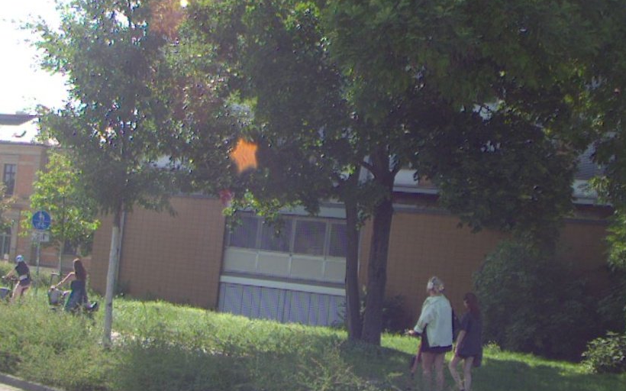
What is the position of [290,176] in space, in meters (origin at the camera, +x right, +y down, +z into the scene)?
(-0.51, -0.38, 16.86)

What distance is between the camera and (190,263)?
31.2 metres

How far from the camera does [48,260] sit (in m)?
60.7

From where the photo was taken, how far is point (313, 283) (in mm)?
29601

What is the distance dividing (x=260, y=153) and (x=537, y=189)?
6.42 meters

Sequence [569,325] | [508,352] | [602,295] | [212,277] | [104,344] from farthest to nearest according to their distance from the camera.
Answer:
[212,277], [602,295], [569,325], [508,352], [104,344]

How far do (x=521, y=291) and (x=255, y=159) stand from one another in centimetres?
1170

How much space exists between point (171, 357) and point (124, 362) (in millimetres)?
1048

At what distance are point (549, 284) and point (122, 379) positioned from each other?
18.8 m

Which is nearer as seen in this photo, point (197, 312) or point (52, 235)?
point (52, 235)

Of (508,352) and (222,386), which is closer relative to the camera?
(222,386)

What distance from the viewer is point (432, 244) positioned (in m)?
28.2

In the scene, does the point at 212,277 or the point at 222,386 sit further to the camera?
the point at 212,277

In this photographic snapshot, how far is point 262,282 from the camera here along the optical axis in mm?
30154

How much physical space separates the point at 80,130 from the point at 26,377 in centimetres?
327

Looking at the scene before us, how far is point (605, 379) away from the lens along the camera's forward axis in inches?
647

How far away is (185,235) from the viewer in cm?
3146

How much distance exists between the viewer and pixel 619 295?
25947mm

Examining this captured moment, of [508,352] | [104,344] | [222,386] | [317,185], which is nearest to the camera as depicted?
[222,386]

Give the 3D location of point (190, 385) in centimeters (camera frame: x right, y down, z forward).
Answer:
(-137, 203, 821)

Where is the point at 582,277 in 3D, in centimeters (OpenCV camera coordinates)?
(920, 276, 2642)

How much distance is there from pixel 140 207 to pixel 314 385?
4.43 metres

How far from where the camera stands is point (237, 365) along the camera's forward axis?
7.65 m
